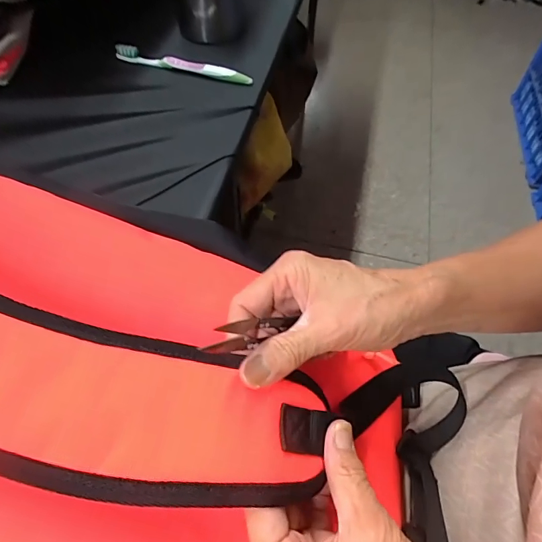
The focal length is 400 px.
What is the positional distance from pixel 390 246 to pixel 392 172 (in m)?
0.38

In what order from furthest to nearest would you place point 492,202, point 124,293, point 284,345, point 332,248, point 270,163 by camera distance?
point 492,202 → point 332,248 → point 270,163 → point 124,293 → point 284,345

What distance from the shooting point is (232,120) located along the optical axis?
1.599 ft

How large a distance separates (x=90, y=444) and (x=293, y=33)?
1.01 meters

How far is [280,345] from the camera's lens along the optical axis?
22.6 cm

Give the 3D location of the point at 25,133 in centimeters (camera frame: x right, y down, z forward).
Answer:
(-28.8, -16.0, 47.0)

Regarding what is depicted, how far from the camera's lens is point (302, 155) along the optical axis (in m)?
1.43

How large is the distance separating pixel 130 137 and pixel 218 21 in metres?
0.24

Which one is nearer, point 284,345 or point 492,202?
point 284,345

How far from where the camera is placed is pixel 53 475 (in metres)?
0.19

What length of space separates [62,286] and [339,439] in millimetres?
220

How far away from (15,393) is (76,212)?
161 millimetres

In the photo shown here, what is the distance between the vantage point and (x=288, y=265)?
0.25 m

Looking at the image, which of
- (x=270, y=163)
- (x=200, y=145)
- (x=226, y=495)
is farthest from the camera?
(x=270, y=163)

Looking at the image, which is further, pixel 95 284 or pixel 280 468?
pixel 95 284

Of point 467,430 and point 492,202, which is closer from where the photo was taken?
point 467,430

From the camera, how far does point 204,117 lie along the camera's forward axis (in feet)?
1.58

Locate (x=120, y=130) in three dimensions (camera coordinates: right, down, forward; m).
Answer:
(-0.172, -0.160, 0.458)

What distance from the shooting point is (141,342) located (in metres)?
0.23

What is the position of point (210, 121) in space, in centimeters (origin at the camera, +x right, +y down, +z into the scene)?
(-7.2, -17.8, 47.9)

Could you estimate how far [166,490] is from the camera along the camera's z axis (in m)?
0.19

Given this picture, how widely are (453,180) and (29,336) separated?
5.321 feet

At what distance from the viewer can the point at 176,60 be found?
517mm
